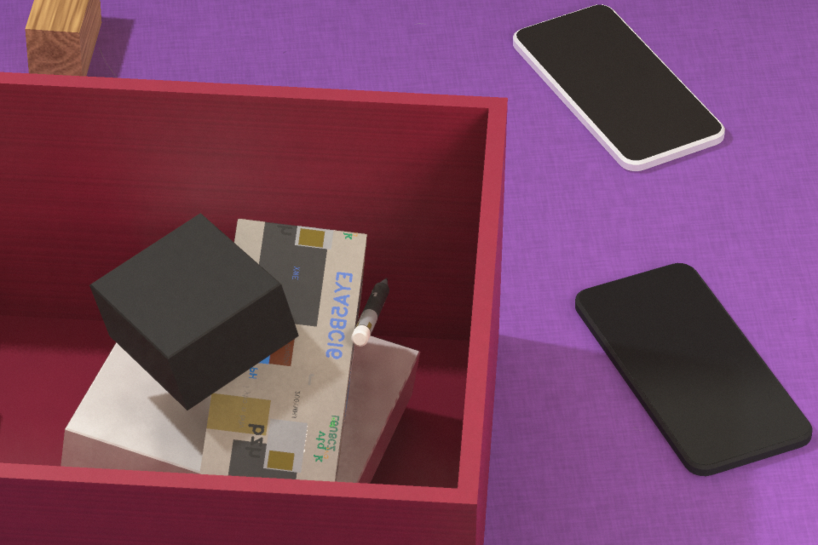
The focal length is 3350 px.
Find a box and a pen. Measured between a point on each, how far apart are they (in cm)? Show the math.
Box: pixel (194, 311), depth: about 166.8 cm
Pen: pixel (371, 313), depth: about 171.5 cm
Gap in the image plane: about 8.7 cm
Depth gap = 171.5 - 166.8 = 4.7 cm
Total distance = sqrt(gap in the image plane^2 + depth gap^2) = sqrt(8.7^2 + 4.7^2) = 9.9 cm
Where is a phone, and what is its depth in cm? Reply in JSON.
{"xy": [693, 370], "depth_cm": 184.5}
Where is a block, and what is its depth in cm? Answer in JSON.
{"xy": [62, 36], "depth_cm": 201.5}
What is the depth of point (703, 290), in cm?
189.4
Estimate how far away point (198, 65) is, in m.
2.056
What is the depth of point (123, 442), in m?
1.711
